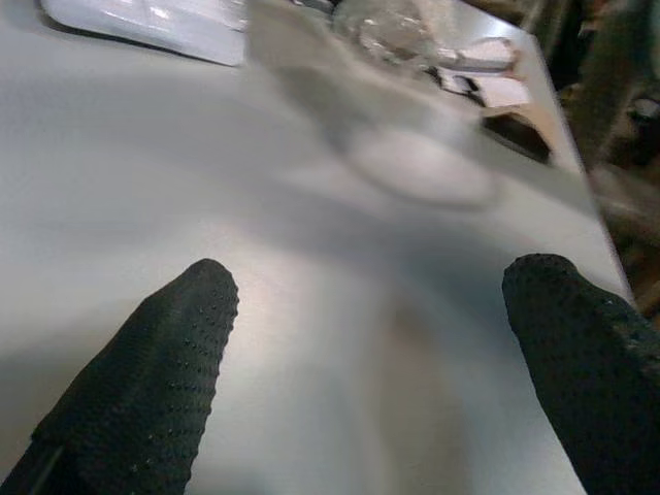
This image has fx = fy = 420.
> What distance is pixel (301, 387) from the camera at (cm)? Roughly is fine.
Approximately 11cm.
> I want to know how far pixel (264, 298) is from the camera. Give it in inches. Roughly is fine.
About 5in.
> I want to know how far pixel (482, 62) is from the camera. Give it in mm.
378mm or so.
